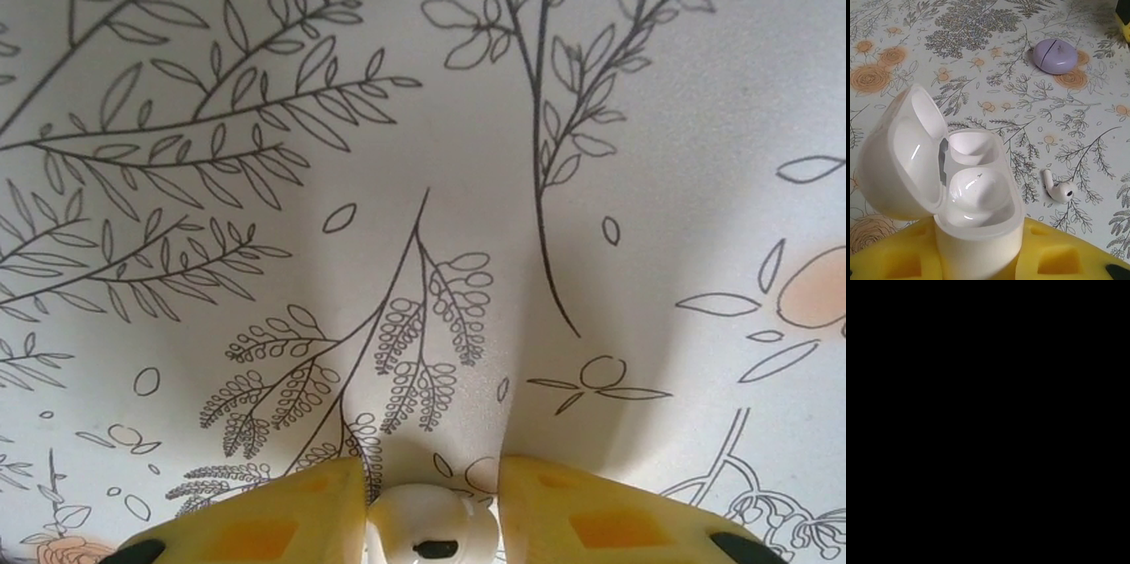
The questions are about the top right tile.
<question>What's the as-the-crow-flies distance from the earbud seen at [1059, 189] to the purple disc seen at [1054, 55]? Give it in millimeters.</question>
<answer>159 millimeters</answer>
<question>What does the purple disc seen at [1054, 55] measure across? Give it in millimeters.</question>
<answer>50 millimeters</answer>
<question>Camera-to-charging case seen at [970, 209] range? Give it in millimeters.</question>
<answer>72 millimeters</answer>
